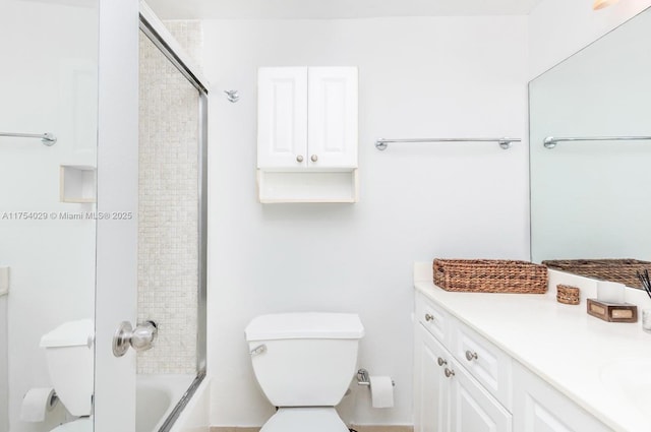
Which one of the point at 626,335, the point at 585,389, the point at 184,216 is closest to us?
the point at 585,389

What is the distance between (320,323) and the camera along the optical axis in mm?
1607

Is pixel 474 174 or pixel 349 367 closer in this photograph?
pixel 349 367

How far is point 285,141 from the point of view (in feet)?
5.42

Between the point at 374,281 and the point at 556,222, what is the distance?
927mm

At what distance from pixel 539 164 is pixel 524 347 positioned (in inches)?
46.5

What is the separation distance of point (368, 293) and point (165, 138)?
1270 millimetres

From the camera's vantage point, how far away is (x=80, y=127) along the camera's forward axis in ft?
2.20

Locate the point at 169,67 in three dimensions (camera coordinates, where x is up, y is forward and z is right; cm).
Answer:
(66, 151, -69)

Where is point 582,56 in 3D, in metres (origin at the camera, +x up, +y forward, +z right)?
(0.70, 1.49, 1.12)

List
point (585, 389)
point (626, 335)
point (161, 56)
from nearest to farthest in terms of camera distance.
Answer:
point (585, 389)
point (626, 335)
point (161, 56)

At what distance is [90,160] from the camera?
2.30ft

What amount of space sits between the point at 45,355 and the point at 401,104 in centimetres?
177

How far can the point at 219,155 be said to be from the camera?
1.85 metres

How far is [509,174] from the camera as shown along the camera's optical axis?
6.06 feet

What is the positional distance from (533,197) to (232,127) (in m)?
1.66

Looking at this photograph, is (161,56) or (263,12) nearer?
(161,56)

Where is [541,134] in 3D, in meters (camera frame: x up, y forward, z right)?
(0.41, 1.74, 1.10)

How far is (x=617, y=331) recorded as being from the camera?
1075mm

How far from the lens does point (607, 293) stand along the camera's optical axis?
1.25m

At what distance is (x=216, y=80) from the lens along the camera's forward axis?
1.86 metres

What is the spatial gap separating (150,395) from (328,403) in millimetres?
755
